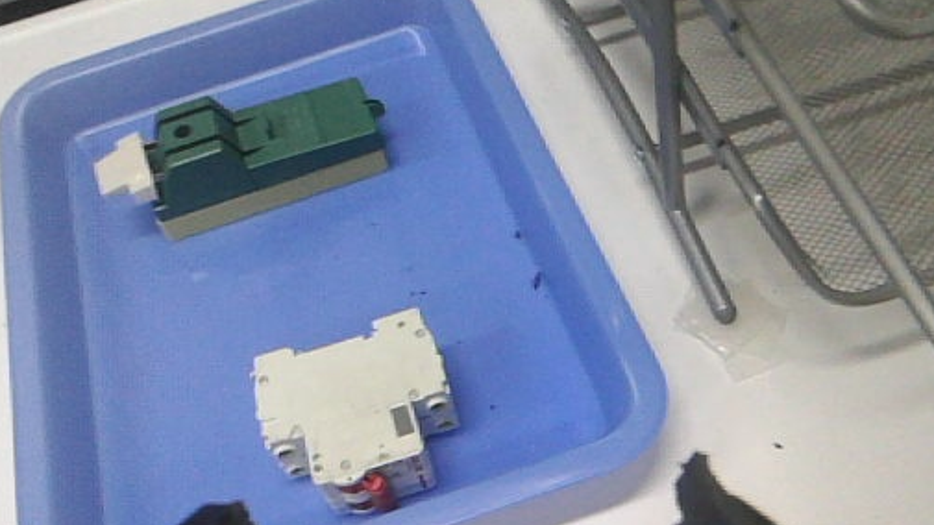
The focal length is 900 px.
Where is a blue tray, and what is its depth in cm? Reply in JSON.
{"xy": [137, 328], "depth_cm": 44.0}
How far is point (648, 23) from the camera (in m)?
0.387
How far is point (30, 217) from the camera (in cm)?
45.4
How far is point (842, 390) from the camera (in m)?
0.375
